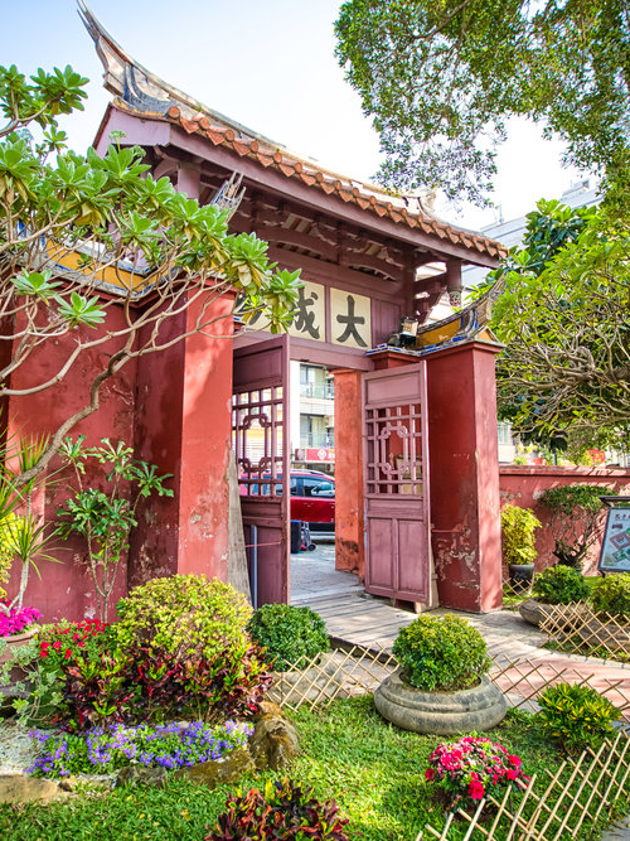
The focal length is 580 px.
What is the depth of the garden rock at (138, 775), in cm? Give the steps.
Edges: (117, 775), (167, 775)
True size: about 27.2 cm
Apparent size = 167 - 117 = 50 px
Depth = focal length * true size / apparent size = 580 * 27.2 / 50 = 315.5 cm
